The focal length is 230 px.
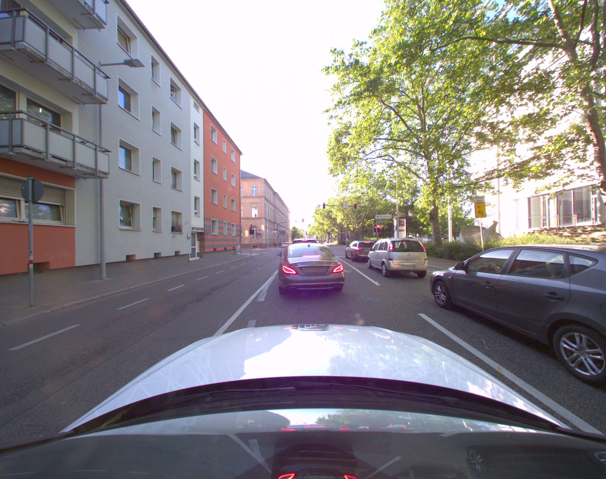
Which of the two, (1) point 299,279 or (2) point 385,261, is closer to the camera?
(1) point 299,279

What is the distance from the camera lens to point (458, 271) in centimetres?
458

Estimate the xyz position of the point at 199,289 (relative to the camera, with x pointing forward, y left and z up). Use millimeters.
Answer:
(7603, 3620, -1700)

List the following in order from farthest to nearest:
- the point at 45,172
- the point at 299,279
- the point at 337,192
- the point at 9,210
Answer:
the point at 337,192 > the point at 45,172 > the point at 9,210 > the point at 299,279

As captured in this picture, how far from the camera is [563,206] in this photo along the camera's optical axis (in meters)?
20.1

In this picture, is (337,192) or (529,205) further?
(337,192)

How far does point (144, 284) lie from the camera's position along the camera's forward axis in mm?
8551

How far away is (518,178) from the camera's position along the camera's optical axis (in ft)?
31.8

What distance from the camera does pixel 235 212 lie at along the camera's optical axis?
2590 centimetres

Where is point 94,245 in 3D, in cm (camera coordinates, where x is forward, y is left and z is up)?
(895, 840, -27)

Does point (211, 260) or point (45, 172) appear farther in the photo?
point (211, 260)

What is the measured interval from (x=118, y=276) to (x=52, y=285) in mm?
2326

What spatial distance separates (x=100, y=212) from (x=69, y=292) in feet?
11.7

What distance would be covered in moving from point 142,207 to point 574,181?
58.8 ft

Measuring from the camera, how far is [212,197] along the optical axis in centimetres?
2088

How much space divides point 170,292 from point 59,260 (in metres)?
4.17

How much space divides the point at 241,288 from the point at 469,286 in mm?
6189

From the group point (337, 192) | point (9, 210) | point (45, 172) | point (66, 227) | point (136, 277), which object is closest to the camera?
point (9, 210)

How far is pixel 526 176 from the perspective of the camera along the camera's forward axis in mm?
8836

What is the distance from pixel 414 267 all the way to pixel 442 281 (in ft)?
12.8

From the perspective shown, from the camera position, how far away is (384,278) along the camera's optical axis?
890 cm

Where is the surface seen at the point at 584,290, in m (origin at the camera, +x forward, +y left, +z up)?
(2.48, -3.03, -0.56)

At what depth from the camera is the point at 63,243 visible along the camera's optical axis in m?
7.83
